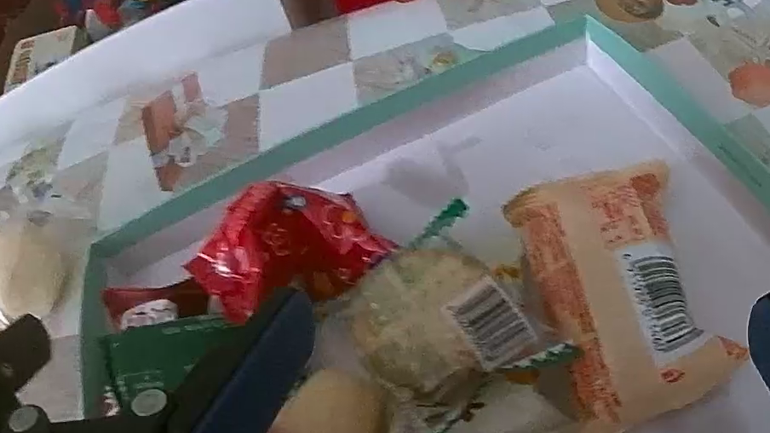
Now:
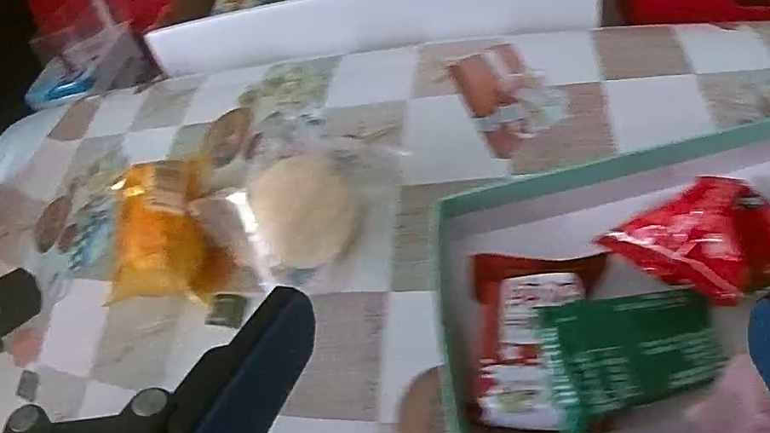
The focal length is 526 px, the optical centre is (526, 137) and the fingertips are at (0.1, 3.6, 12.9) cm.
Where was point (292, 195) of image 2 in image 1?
[3, 259]
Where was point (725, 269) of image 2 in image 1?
[252, 285]
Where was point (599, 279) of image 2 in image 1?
[207, 301]
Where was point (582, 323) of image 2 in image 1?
[123, 348]
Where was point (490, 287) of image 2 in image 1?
[119, 319]
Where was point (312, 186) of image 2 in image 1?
[15, 248]
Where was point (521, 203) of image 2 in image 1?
[155, 235]
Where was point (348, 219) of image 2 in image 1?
[53, 273]
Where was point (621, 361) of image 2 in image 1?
[157, 385]
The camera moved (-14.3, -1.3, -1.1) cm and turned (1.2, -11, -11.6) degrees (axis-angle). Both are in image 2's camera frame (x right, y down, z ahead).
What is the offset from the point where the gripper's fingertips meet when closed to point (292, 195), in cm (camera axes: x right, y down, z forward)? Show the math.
Same point in image 1: (3, 259)
Lens distortion: too large to triangulate
Depth by eye ≈ 23.6 cm
Right of the camera ≈ -11.3 cm
Down from the camera ≈ 2.8 cm
From the fingertips = (right, down, depth) - fingertips = (-11.3, 2.8, 23.6) - (0.1, 3.6, 12.9) = (-11.4, -0.8, 10.7) cm
Between the fingers? no
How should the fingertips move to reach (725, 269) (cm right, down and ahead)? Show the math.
Same point in image 1: (252, 285)
Lens distortion: too large to triangulate
Depth by eye ≈ 17.9 cm
Right of the camera ≈ 7.3 cm
Down from the camera ≈ 4.8 cm
From the fingertips = (right, down, depth) - fingertips = (7.3, 4.8, 17.9) - (0.1, 3.6, 12.9) = (7.2, 1.2, 5.0) cm
Between the fingers? no
